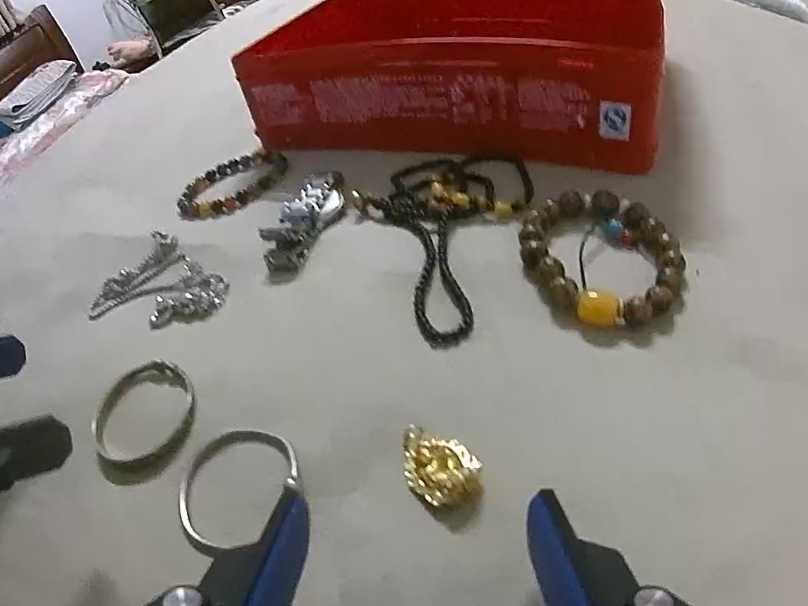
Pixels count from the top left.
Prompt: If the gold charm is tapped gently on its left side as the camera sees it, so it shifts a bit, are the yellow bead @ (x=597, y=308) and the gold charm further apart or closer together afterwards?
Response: Closer together

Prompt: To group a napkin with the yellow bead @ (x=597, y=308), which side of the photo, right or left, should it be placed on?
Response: Right

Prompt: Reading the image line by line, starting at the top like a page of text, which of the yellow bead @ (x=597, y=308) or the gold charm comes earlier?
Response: The yellow bead

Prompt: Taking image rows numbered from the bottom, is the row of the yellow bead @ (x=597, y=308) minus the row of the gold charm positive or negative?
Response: Positive

